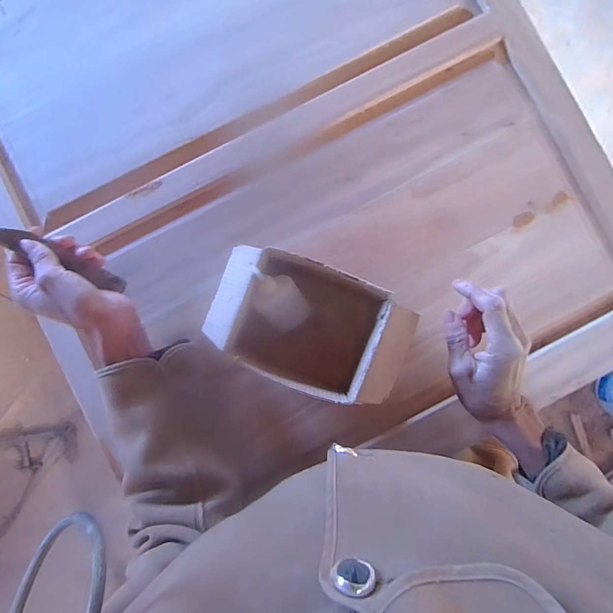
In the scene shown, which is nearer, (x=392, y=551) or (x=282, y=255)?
(x=392, y=551)

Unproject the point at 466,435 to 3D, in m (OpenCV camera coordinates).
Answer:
(0.188, 0.151, 0.443)

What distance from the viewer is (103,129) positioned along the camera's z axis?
466 millimetres

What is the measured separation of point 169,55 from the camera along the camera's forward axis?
46.7 centimetres

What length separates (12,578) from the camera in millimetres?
1682

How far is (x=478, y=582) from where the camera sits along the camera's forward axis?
0.573 ft

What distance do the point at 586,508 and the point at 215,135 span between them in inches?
21.36

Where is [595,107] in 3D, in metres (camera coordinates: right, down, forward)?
(1.273, -0.876, 1.664)

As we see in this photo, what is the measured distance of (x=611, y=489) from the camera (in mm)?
342

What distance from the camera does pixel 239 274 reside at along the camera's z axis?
356mm

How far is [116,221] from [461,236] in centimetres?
40.7

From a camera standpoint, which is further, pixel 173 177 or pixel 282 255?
pixel 173 177

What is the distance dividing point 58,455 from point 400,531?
6.294 feet

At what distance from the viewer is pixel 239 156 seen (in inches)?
17.76

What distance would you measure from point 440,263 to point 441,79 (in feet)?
0.739

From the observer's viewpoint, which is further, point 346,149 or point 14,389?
point 14,389

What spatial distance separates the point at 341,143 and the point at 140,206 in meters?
0.251

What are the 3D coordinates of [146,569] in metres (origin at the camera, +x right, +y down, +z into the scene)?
(-0.123, 0.204, 0.292)

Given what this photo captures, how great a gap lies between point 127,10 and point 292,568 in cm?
61.2

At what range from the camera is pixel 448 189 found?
1.474 feet

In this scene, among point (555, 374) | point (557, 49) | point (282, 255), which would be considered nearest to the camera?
point (282, 255)

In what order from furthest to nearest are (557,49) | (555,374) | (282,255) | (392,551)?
1. (557,49)
2. (555,374)
3. (282,255)
4. (392,551)

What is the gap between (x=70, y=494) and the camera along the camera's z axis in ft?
5.586
